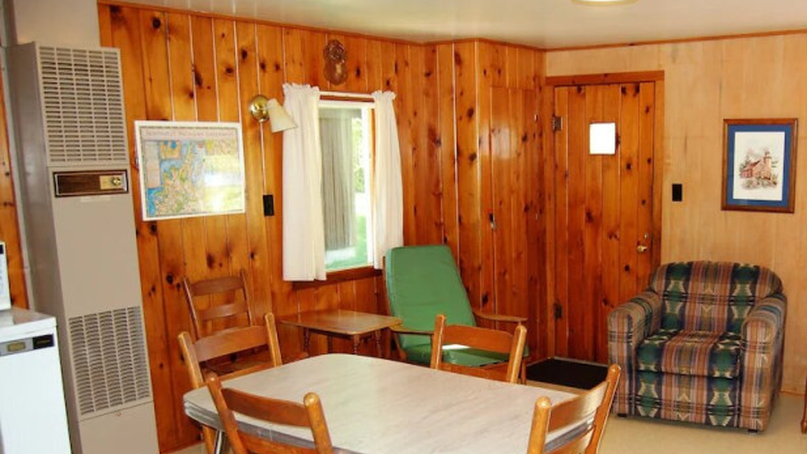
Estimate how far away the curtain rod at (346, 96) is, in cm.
540.6
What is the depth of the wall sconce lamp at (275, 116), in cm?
486.7
